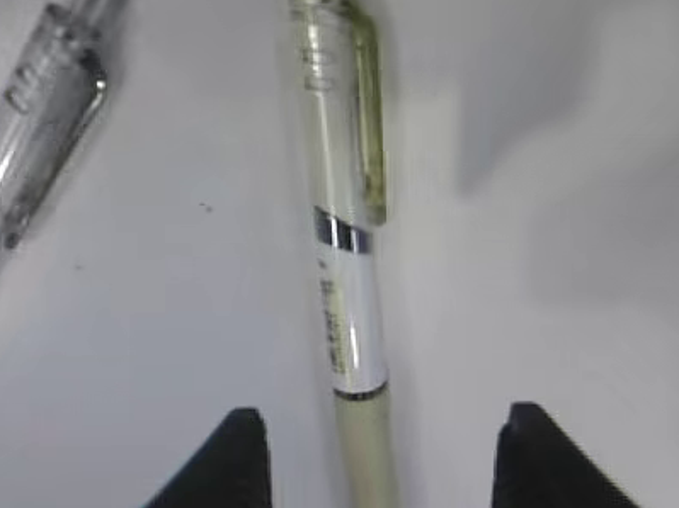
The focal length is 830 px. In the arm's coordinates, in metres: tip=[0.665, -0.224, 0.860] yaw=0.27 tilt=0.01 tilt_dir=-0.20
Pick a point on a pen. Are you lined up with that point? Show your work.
Pen: at (336, 33)
Spot straight below the gripper: (369, 268)
Gap right in the picture ≈ -0.007 m
Gap up in the picture ≈ 0.047 m
Picture right, in the arm's axes = (cos(yaw), sin(yaw)) = (cos(0.27), sin(0.27)) = (0.964, 0.267)
Picture up, in the arm's axes = (-sin(yaw), cos(yaw)) = (-0.267, 0.964)
Move = gap right × picture right + gap up × picture up = -0.007 × (0.964, 0.267) + 0.047 × (-0.267, 0.964) = (-0.019, 0.043) m
New position = tip + move = (0.665, -0.224) + (-0.019, 0.043) = (0.646, -0.181) m
Length of the move = √((-0.019)² + 0.043²) = 0.047 m
Lined up (within 0.02 m)? 0.047 ≥ 0.02, so no
